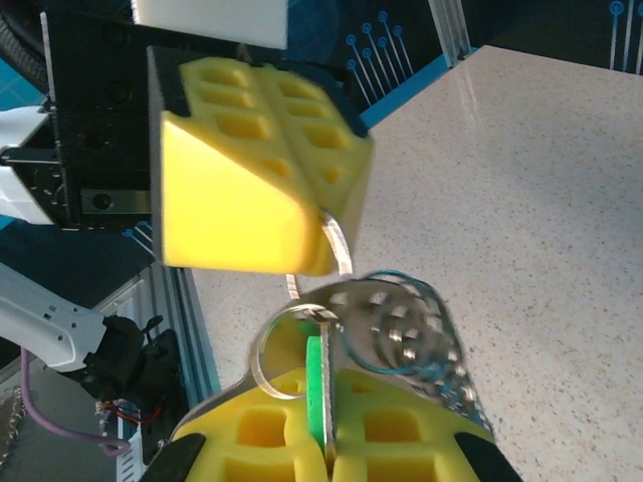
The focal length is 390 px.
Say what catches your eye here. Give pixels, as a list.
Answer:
- silvery beaded chain [427, 340]
- round silvery ring [263, 351]
- thin metal keyring [339, 241]

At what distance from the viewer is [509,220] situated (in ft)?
1.562

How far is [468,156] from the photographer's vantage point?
57.8 centimetres

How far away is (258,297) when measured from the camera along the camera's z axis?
23.46 inches

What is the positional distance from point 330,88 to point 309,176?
50 millimetres

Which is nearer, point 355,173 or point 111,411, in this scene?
point 355,173

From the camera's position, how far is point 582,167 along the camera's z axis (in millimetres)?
476

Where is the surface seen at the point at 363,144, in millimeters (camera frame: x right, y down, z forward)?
(10, -24, 95)

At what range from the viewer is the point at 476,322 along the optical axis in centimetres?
41.6

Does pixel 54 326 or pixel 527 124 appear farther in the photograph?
pixel 527 124

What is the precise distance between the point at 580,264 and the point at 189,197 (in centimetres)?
43.8

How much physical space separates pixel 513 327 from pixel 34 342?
0.497 metres

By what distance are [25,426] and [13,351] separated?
206 millimetres

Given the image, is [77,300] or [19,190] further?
[77,300]

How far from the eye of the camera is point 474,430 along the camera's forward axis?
0.064 meters

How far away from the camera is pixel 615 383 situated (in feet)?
1.076

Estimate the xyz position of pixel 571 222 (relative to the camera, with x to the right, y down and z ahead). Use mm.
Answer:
(278, -25, 437)

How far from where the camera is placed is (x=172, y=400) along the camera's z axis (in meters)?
0.532
